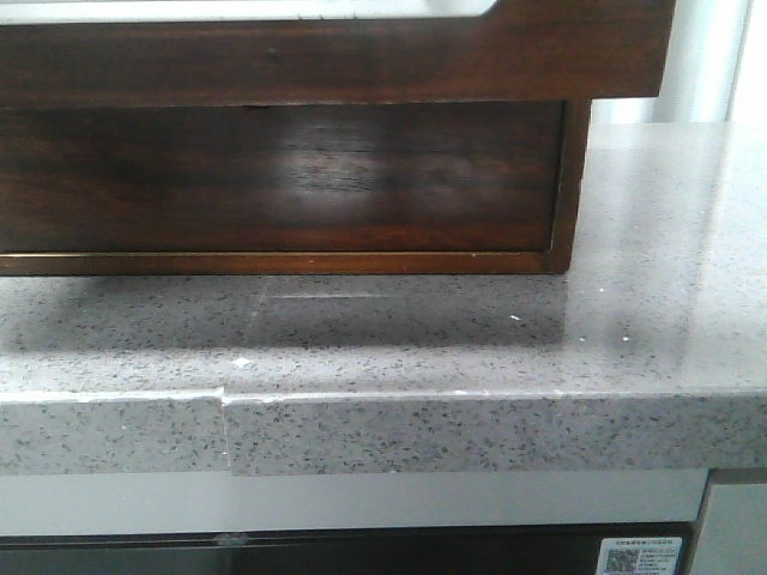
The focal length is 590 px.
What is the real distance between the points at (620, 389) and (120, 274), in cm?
27.6
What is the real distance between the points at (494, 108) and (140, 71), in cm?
18.1
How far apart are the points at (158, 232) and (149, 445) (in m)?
0.14
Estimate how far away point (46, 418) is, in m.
0.24
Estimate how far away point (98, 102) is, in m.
0.21
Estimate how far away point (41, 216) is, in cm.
33.1
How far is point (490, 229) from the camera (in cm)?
33.6
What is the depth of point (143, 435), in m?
0.25
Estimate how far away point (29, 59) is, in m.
0.20
